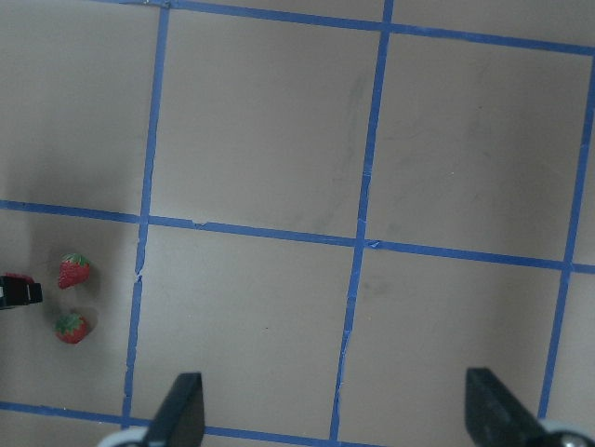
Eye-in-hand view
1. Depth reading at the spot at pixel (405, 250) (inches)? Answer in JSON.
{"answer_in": 19.1}
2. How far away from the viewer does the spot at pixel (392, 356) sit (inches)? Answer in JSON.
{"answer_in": 19.5}
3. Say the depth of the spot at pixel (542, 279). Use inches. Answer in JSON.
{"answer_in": 19.2}
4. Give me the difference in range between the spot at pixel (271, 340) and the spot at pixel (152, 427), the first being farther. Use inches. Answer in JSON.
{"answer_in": 15.0}
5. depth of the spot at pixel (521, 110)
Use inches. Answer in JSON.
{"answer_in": 18.6}
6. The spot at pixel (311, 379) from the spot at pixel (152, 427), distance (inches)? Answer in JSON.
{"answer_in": 16.1}
